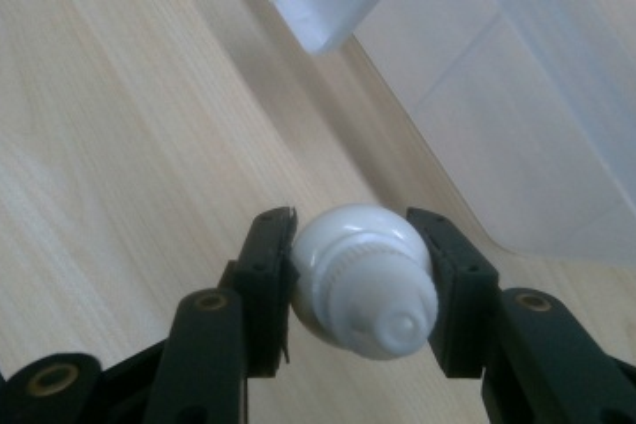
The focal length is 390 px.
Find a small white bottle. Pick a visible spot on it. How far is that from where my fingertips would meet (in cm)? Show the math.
Where the fingertips would meet: pixel (342, 234), depth ≈ 11.2 cm
Small white bottle: pixel (363, 295), depth ≈ 6.8 cm
Ahead = object depth − fingertip depth = 6.8 − 11.2 = -4.4 cm
Right of the fingertips ≈ 0.0 cm
Down from the fingertips ≈ 0.8 cm
Straight-line distance = √(ahead² + right² + down²) = √((-4.4)² + 0.0² + 0.8²) = 4.5 cm
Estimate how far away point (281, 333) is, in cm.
7.6
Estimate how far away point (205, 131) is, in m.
0.175
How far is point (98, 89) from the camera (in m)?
0.174
